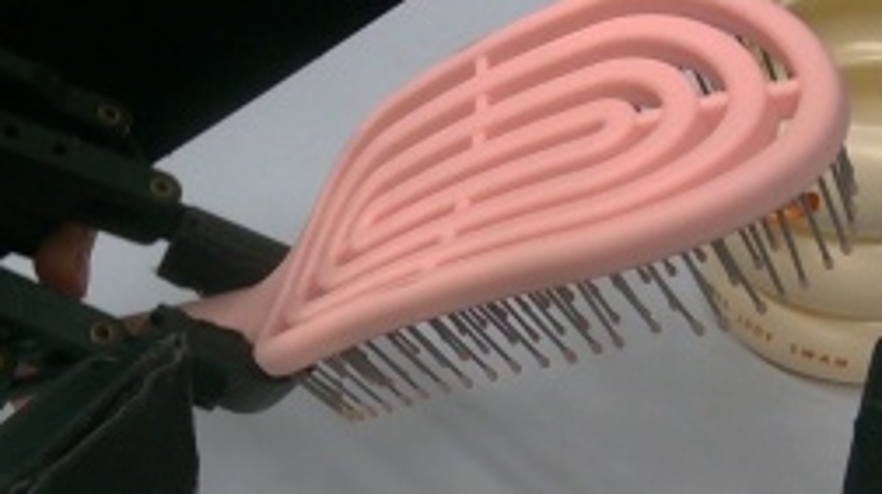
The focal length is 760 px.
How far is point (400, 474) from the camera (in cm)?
27.5
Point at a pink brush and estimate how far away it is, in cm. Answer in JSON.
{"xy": [621, 134], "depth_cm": 11.4}
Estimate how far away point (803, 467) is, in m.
0.236
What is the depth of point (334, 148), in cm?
43.3
